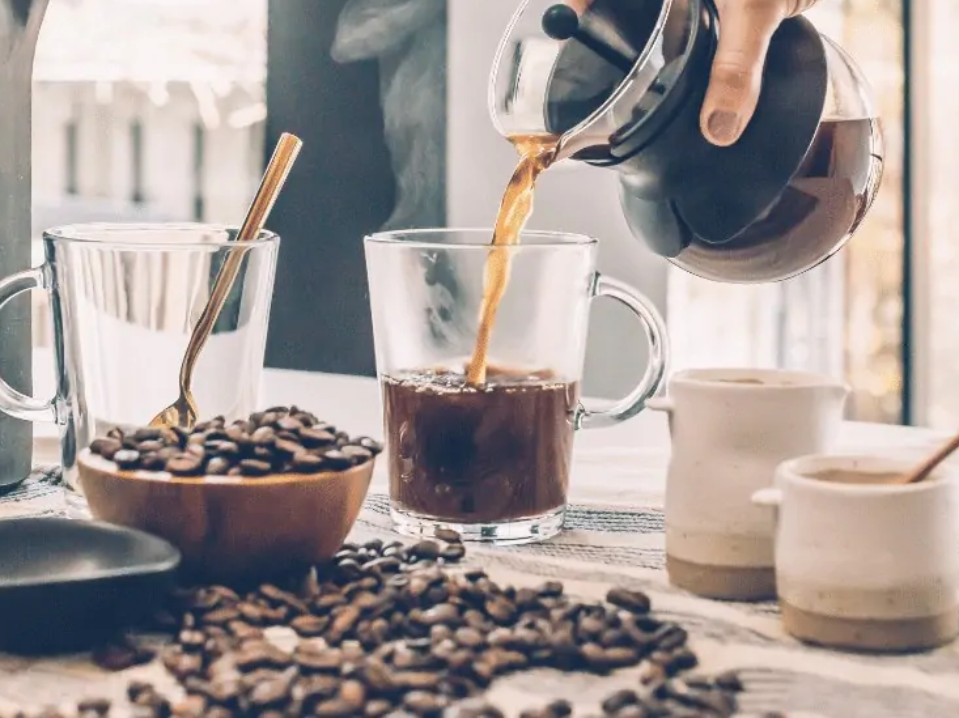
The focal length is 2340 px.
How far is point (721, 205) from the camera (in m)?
0.856
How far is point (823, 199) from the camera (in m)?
0.873
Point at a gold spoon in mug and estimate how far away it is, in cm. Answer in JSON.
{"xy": [226, 279], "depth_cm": 87.7}
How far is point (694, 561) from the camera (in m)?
0.805
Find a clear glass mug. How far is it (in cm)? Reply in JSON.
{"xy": [518, 391], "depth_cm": 87.0}
